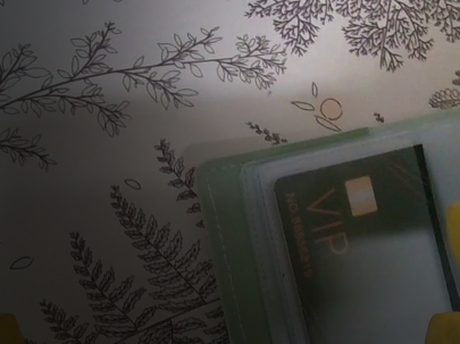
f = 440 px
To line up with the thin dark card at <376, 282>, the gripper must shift right.
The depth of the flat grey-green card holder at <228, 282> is 13 centimeters.
